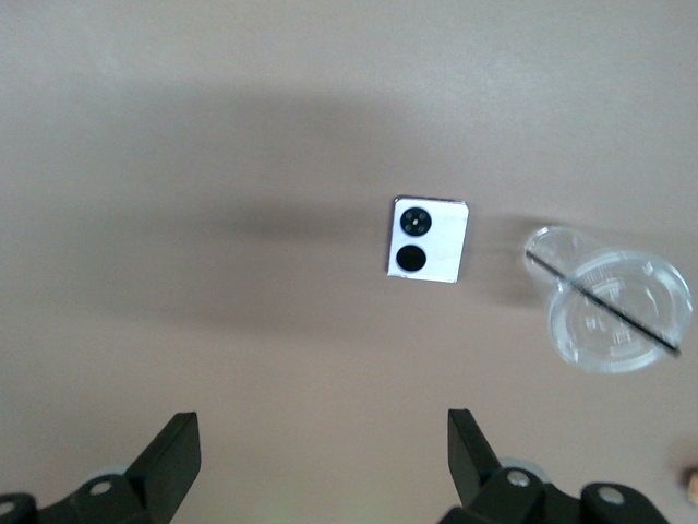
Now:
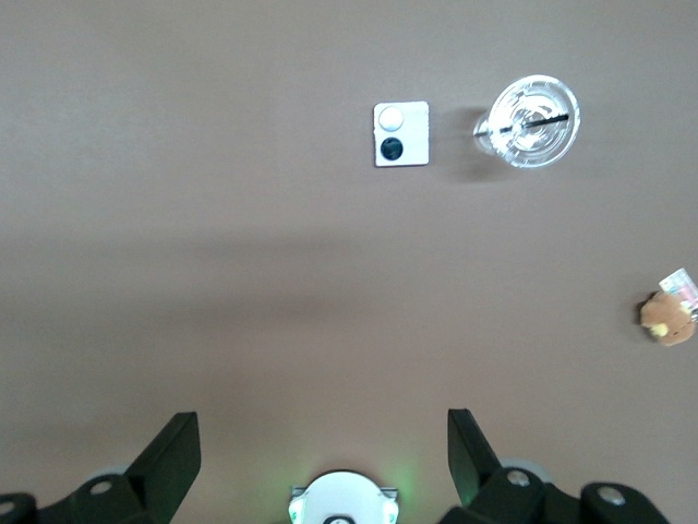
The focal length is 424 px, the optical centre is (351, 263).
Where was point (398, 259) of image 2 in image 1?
[401, 378]
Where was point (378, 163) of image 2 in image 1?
[391, 272]
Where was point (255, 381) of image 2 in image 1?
[221, 471]
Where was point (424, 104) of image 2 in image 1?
[464, 208]
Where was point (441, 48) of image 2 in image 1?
[500, 133]
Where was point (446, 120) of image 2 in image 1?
[490, 227]
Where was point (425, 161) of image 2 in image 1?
[453, 278]
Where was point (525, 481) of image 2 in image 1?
on the gripper
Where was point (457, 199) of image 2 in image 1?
[487, 323]
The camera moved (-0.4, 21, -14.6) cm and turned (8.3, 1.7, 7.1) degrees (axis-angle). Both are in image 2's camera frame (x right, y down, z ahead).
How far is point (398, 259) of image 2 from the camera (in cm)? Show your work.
In image 1: (401, 378)
Lens distortion: small
Corrected for the turn = (401, 378) rotated by (-8.3, -1.7, -7.1) degrees = (409, 440)
Disparity in y = 440 − 259 = 181 px
Pixels from centre = 440 − 263 = 177 px
Depth = (focal length × move down − pixels from centre × move ahead) ÷ disparity = (424 × 21 − 177 × (-14.6)) ÷ 181 = (8904 − (-2584.2)) ÷ 181 = 11488.2 ÷ 181 = 63.5 cm
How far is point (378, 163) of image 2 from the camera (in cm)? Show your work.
In image 1: (391, 272)
Lens distortion: small
Corrected for the turn = (391, 272) rotated by (-8.3, -1.7, -7.1) degrees = (383, 329)
Disparity in y = 329 − 163 = 166 px
Pixels from centre = 329 − 263 = 66 px
Depth = (focal length × move down − pixels from centre × move ahead) ÷ disparity = (424 × 21 − 66 × (-14.6)) ÷ 166 = (8904 − (-963.6)) ÷ 166 = 9867.6 ÷ 166 = 59.4 cm
